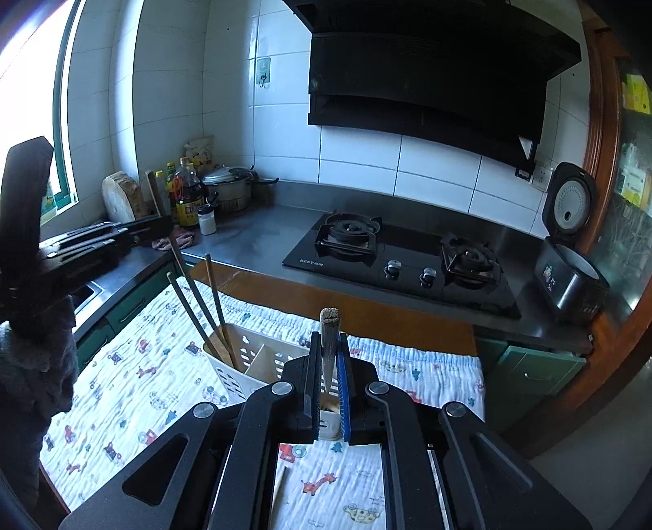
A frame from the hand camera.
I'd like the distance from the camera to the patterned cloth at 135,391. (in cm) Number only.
33.6
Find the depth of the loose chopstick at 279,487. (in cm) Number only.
25.3
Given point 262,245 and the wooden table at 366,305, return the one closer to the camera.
wooden table at 366,305
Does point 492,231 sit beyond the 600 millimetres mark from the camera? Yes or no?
yes
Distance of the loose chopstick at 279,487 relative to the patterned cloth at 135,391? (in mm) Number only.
316
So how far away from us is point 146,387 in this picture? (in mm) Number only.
350
